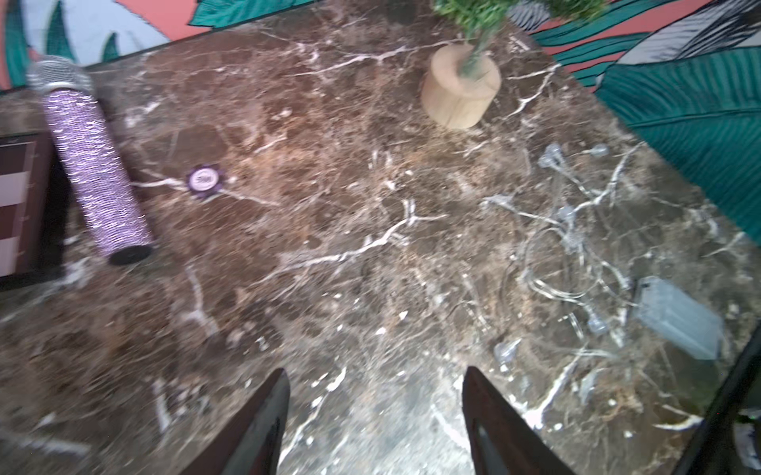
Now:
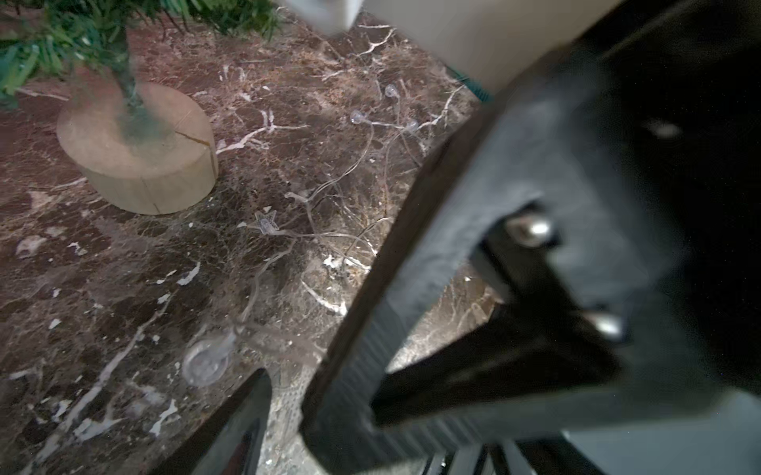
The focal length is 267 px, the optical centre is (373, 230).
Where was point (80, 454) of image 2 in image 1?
out of view
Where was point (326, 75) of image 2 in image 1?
[469, 149]
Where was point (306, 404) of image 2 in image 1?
moved
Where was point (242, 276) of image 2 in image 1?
[378, 389]
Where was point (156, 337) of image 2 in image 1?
[309, 441]
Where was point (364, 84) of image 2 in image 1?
[510, 156]
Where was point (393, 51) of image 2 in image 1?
[548, 105]
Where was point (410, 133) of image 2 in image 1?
[562, 220]
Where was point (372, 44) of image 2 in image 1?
[523, 100]
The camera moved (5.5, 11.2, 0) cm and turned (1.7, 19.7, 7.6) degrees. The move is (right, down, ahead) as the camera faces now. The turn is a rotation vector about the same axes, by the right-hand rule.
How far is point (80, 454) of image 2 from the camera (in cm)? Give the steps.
Same point in image 1: out of view, so can't triangulate
Depth ≈ 16.0 cm
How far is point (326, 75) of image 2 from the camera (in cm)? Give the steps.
Same point in image 1: (469, 149)
Lens distortion: small, but non-square pixels can throw off triangulation
Depth ≈ 38.9 cm
